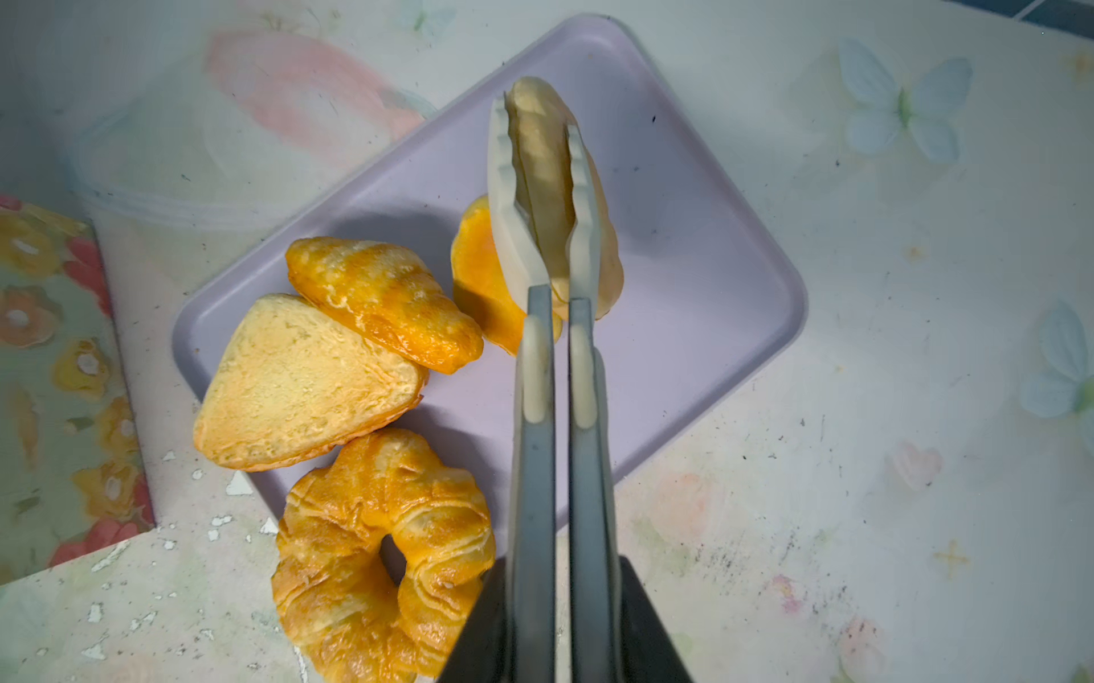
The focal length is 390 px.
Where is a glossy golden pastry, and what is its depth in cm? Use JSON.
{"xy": [384, 301], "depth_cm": 20.5}
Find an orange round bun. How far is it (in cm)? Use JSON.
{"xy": [480, 278], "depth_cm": 22.2}
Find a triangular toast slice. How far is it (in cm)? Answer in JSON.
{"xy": [302, 384], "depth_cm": 22.4}
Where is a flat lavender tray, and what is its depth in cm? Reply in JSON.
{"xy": [681, 295], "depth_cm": 27.9}
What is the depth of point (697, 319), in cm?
27.9
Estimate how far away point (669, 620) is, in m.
0.270
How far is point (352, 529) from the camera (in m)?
0.232
